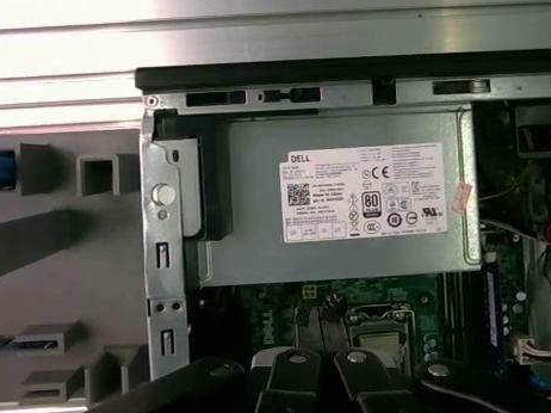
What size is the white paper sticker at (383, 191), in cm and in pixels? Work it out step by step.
Physical size ≈ 7.6 cm
Endpoints: (282, 197), (444, 188)
Apparent size = √((444 − 282)² + (197 − 188)²) = 162 px
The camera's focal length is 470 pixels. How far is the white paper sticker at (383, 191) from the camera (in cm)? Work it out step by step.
Depth = focal length × physical size / apparent size = 470 × 7.6 / 162 = 22.0 cm
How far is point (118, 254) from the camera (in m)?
0.369
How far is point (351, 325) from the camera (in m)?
0.355
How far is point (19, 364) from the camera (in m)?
0.362
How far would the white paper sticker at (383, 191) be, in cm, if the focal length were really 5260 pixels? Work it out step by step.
Depth = focal length × physical size / apparent size = 5260 × 7.6 / 162 = 246.8 cm
